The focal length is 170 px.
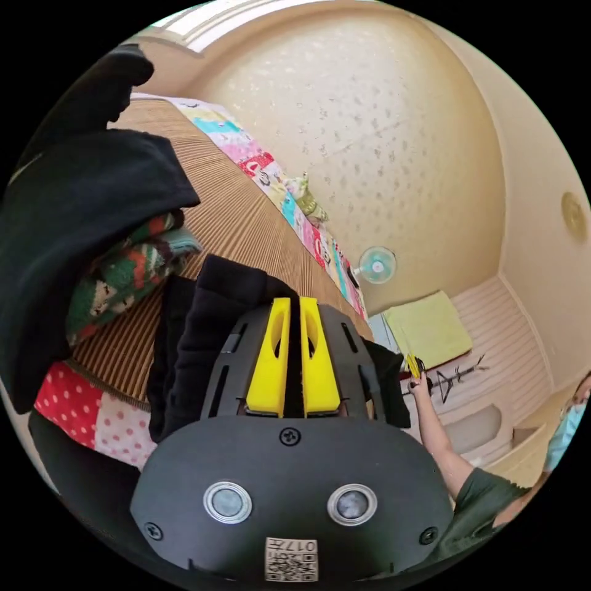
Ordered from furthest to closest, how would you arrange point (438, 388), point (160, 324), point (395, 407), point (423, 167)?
point (438, 388) > point (423, 167) > point (395, 407) > point (160, 324)

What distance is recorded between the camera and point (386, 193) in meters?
1.425

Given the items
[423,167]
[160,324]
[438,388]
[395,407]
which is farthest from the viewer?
[438,388]

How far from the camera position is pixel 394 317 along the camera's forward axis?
2.484 meters

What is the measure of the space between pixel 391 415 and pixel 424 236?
1980mm

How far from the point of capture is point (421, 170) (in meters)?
1.169

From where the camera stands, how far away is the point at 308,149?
47.18 inches

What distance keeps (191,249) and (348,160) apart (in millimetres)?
1692

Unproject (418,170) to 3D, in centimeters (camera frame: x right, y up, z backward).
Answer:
(121.0, 131.1, -118.0)

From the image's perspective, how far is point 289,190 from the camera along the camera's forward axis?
1221 mm

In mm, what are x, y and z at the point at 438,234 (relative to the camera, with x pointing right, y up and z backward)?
(1745, 833, -1644)

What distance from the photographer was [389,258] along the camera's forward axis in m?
1.615

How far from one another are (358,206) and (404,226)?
0.605 meters

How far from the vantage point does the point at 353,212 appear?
5.288 ft

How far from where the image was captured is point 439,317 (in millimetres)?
2093

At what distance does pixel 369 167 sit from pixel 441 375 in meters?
2.705

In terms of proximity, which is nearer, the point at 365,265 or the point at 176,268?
the point at 176,268

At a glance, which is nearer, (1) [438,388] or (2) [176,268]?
(2) [176,268]

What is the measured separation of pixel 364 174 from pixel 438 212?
1.008 m

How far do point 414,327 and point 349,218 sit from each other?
1.817 m

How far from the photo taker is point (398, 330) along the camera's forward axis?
7.683 ft

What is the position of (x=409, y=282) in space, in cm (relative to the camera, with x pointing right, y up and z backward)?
(161.7, 28.8, -223.0)

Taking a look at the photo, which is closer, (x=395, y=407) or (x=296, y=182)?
(x=395, y=407)
